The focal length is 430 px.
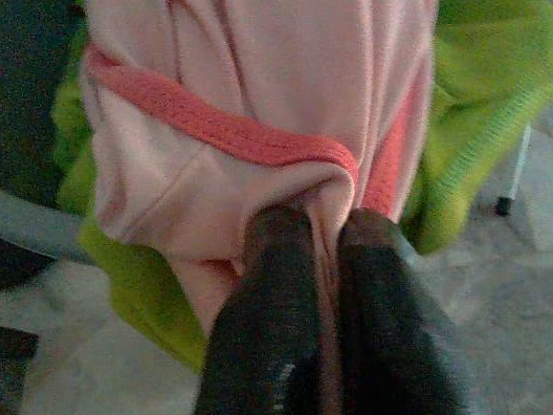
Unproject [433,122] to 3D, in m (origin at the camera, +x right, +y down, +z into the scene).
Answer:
(0.049, -0.027, 0.132)

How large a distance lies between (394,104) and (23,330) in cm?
76.6

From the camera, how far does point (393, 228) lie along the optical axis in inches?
3.35

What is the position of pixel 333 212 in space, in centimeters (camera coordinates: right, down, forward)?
(1.2, 0.1, 8.7)

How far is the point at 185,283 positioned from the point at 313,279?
0.052 m

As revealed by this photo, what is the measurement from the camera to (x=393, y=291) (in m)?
0.063

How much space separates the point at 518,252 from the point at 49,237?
0.732m

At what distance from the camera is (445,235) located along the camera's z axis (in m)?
0.134

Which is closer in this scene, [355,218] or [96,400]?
[355,218]

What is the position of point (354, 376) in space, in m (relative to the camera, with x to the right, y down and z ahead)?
(0.012, 0.026, 0.063)

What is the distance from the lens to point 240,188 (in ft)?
0.329

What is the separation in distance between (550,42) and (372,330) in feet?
0.474

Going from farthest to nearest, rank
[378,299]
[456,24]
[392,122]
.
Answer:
[456,24] > [392,122] > [378,299]

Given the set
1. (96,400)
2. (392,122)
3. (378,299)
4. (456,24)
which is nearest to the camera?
(378,299)

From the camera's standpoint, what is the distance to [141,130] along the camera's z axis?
0.112 metres

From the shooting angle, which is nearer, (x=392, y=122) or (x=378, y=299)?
(x=378, y=299)

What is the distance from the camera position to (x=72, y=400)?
2.115 ft

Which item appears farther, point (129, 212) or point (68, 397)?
point (68, 397)

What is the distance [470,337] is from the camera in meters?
0.636

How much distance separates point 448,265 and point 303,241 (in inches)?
26.67

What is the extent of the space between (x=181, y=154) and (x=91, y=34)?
59mm

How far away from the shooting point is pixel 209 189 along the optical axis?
0.334 feet

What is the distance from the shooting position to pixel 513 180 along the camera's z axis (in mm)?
699
